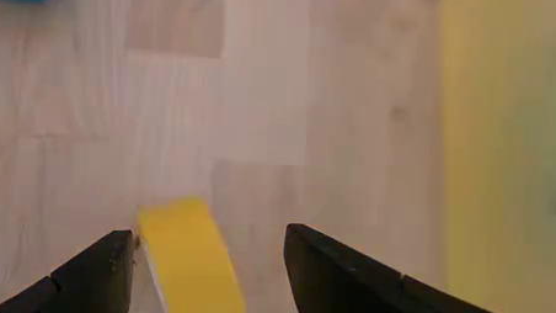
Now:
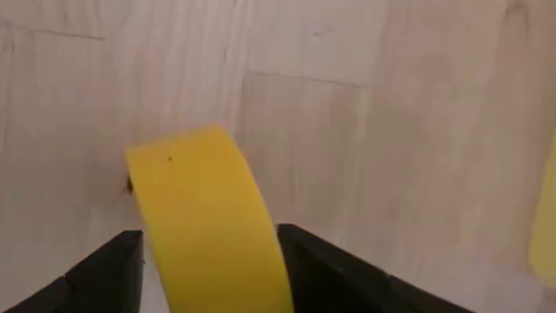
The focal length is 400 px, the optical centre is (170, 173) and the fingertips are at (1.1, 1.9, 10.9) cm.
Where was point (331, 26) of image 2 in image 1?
[269, 128]
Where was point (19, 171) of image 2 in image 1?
[57, 236]
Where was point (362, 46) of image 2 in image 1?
[292, 139]
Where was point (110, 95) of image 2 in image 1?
[121, 181]
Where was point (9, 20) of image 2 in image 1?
[55, 135]
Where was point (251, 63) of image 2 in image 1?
[217, 156]
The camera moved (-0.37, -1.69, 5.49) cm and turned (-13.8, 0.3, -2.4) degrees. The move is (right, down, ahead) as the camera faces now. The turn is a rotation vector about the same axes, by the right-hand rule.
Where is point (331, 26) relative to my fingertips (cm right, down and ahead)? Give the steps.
Match in image 1: (269, 128)
Lens distortion: small
Without the rotation = (269, 128) rotated by (13.8, -0.3, 2.4) degrees = (276, 30)
Parallax in x = 276 - 331 = -55 px
Pixels from centre = 276 - 170 = 106 px
Depth = (focal length * move right - pixels from centre * move ahead) / parallax = (400 * (-0.37) - 106 * 5.49) / (-55) = (-148 - 581.94) / (-55) = -729.94 / (-55) = 13.3 cm
Right of the camera = (x - centre x) * depth / focal length = (331 - 170) * 13.3 / 400 = 5.4 cm
Down from the camera = (y - centre y) * depth / focal length = (26 - 173) * 13.3 / 400 = -4.9 cm
From the fingertips = (right, down, depth) - fingertips = (5.4, -4.9, 13.3) - (1.1, 1.9, 10.9) = (4.3, -6.8, 2.4) cm
Is that point where the fingertips would close? no
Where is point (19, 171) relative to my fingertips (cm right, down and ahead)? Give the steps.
Match in image 1: (57, 236)
Lens distortion: small
Without the rotation = (57, 236) rotated by (13.8, -0.3, 2.4) degrees = (55, 134)
Parallax in y = 134 - 171 = -37 px
Pixels from centre = 134 - 173 = -39 px
Depth = (focal length * move down - pixels from centre * move ahead) / parallax = (400 * (-1.69) - (-39) * 5.49) / (-37) = (-676 - (-214.11)) / (-37) = -461.89 / (-37) = 12.5 cm
Right of the camera = (x - centre x) * depth / focal length = (19 - 170) * 12.5 / 400 = -4.7 cm
Down from the camera = (y - centre y) * depth / focal length = (171 - 173) * 12.5 / 400 = -0.1 cm
From the fingertips = (right, down, depth) - fingertips = (-4.7, -0.1, 12.5) - (1.1, 1.9, 10.9) = (-5.8, -2.0, 1.6) cm
Is that point where the fingertips would close? no
